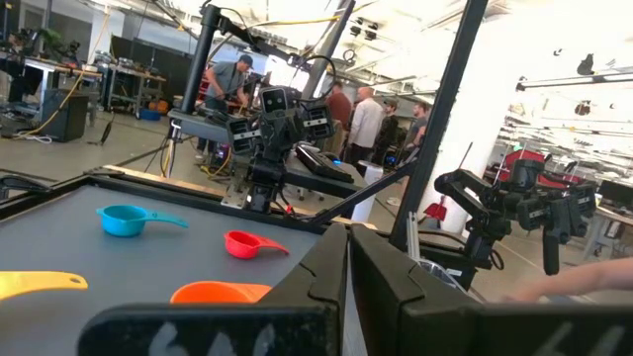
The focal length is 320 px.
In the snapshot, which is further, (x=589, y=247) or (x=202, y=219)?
(x=589, y=247)

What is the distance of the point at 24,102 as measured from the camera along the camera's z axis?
3.650 meters

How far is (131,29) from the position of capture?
4.594 meters

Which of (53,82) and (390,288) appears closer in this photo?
(390,288)

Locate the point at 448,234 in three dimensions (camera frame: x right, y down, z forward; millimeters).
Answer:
(389, 161, 962)

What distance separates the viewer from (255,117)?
59.4 cm

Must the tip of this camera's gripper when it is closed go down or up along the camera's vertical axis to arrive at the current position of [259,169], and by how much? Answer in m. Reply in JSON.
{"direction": "up", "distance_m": 0.045}

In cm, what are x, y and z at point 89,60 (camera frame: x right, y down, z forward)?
(-320.9, -168.3, 442.6)

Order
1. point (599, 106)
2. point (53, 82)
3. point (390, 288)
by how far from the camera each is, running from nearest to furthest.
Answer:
point (390, 288)
point (53, 82)
point (599, 106)

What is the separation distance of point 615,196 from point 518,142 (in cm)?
128.5

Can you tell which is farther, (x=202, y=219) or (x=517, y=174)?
(x=517, y=174)

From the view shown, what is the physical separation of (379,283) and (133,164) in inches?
157.89

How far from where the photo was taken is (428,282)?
66mm

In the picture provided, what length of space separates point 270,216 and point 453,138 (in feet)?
11.972

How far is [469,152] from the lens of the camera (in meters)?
3.854

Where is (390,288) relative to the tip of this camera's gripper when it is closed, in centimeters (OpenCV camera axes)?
(0.4, 0.2, -4.5)

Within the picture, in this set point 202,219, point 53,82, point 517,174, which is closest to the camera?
point 202,219

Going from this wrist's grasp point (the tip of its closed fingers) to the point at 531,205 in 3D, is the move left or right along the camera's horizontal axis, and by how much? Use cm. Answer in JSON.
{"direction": "right", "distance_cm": 45.0}

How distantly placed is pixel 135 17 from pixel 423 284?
576.9cm

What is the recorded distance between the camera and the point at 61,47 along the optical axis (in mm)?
3838

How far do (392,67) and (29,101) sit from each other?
466.6 centimetres

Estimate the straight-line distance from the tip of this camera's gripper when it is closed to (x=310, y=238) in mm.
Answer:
619

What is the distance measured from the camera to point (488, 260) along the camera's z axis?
848 mm

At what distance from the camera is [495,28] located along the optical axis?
11.760ft

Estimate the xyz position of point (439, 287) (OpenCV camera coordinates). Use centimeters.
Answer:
(2.4, 2.1, 6.4)

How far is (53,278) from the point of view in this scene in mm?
326

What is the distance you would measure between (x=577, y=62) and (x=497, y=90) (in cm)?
132.1
